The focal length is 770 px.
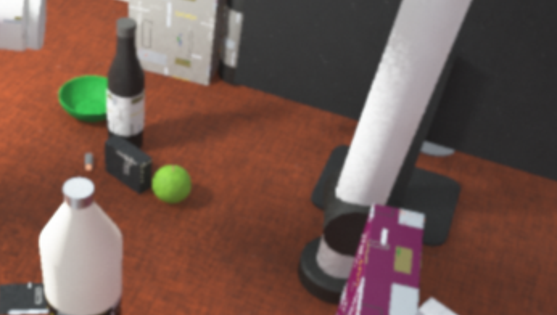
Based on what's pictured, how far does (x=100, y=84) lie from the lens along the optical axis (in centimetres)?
137.3

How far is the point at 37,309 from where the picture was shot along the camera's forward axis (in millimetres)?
1008

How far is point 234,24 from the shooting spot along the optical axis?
1.391 m

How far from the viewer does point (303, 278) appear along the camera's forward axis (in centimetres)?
110.3

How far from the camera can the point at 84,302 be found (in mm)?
813
